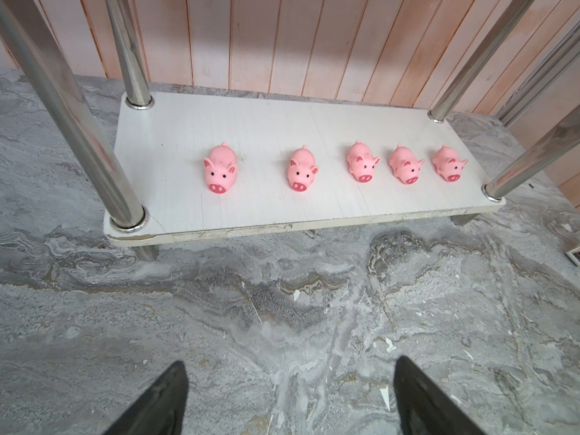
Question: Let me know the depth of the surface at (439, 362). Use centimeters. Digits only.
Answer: 28.5

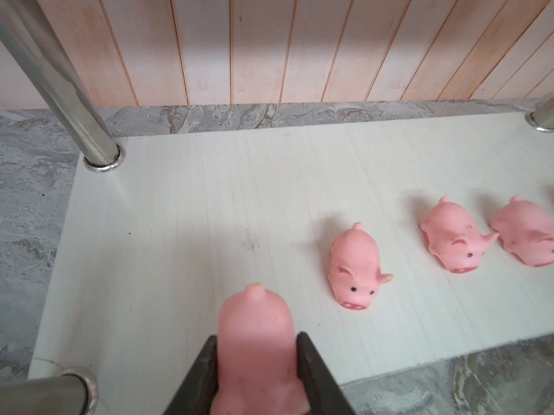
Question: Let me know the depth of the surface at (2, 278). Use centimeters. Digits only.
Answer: 18.3

